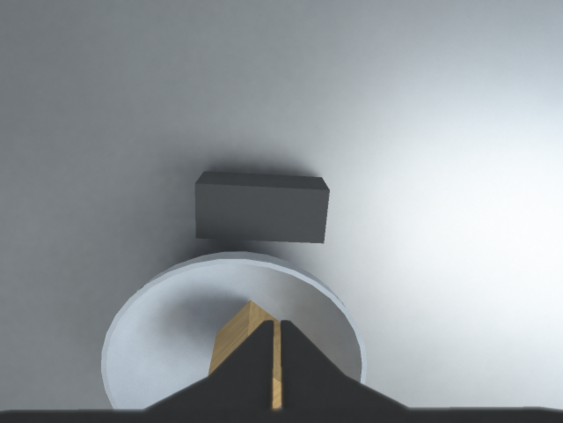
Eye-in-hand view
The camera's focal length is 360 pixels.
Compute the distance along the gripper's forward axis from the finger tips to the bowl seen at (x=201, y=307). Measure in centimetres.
13.8 cm in the pointing direction.
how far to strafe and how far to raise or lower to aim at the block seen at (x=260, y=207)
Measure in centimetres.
0.9 cm left and 0.4 cm up, then it's aligned.
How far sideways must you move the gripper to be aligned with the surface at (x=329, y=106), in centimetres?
It comes to 3.2 cm right.
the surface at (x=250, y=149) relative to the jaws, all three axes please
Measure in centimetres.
1.7 cm left, 3.4 cm up and 13.8 cm forward in the gripper frame.
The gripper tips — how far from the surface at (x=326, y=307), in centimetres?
14.2 cm from the fingertips.
